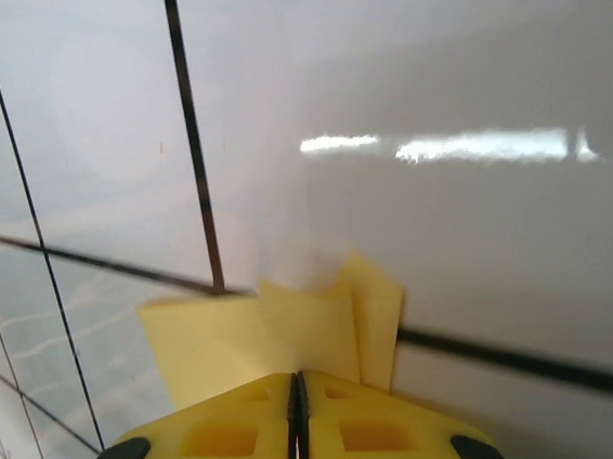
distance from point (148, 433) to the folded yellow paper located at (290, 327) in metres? 0.03 m
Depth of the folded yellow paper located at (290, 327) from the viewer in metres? 0.09 m
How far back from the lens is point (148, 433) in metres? 0.06 m
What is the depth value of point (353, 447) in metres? 0.07 m
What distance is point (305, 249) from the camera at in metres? 0.08 m
